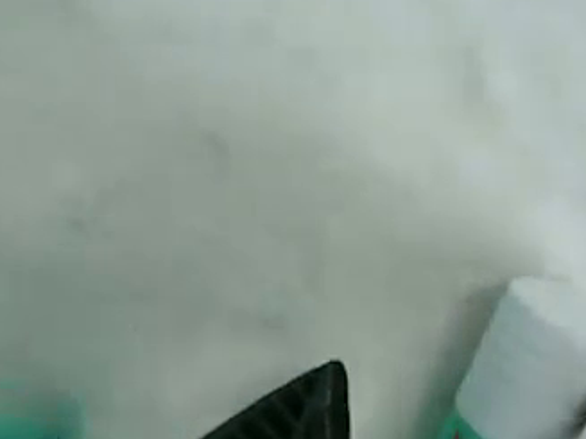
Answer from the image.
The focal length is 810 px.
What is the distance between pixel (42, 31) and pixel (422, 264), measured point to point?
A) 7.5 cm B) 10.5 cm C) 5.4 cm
A
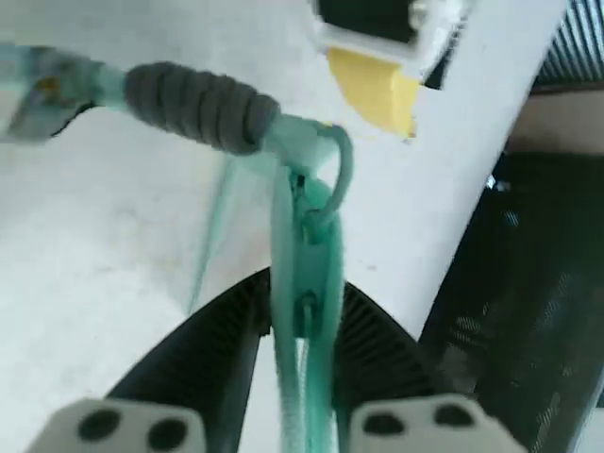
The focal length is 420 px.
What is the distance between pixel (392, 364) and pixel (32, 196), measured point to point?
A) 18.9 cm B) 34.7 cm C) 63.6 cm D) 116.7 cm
A
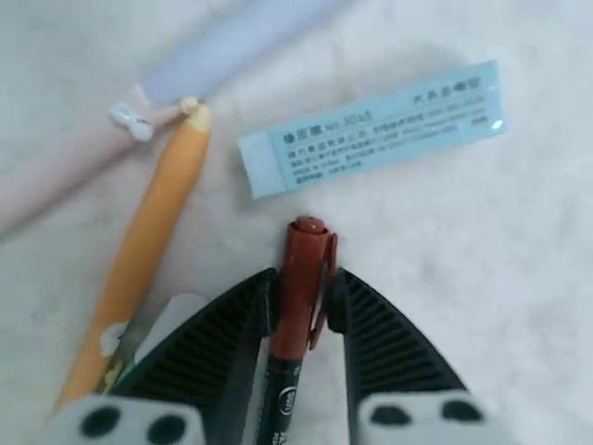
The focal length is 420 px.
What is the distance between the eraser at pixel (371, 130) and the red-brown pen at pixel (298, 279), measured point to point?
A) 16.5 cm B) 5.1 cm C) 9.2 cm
B
